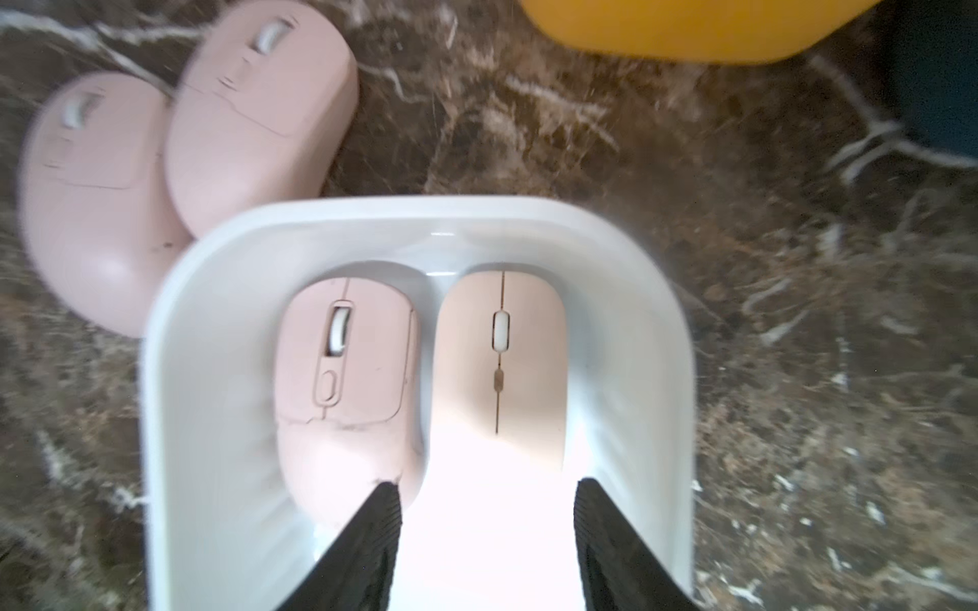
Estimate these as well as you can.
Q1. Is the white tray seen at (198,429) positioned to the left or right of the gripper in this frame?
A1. Looks like left.

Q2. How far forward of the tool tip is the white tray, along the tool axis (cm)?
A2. I'd say 2.7cm.

